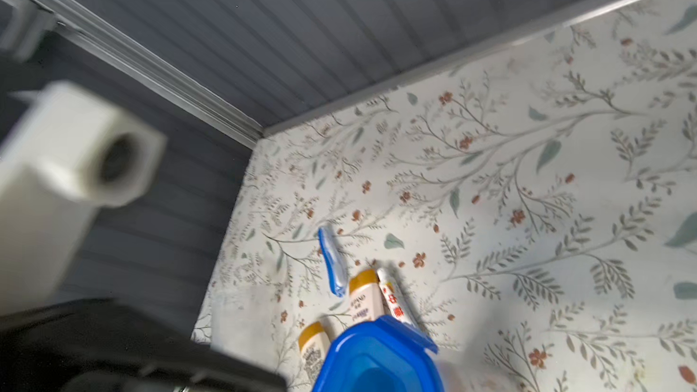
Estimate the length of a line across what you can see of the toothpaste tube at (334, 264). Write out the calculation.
True size ~ 9.8 cm
Edge pixels: (326, 229), (342, 297)
Apparent size = sqrt((342 - 326)**2 + (297 - 229)**2) = 70 px
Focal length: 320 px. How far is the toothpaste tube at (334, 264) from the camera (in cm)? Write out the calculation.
Distance = focal length * true size / apparent size = 320 * 9.8 / 70 = 44.8 cm
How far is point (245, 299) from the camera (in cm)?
55.1
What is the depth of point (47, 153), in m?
0.093
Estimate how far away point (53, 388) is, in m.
0.091
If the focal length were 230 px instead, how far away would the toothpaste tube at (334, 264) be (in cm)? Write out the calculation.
Distance = focal length * true size / apparent size = 230 * 9.8 / 70 = 32.2 cm
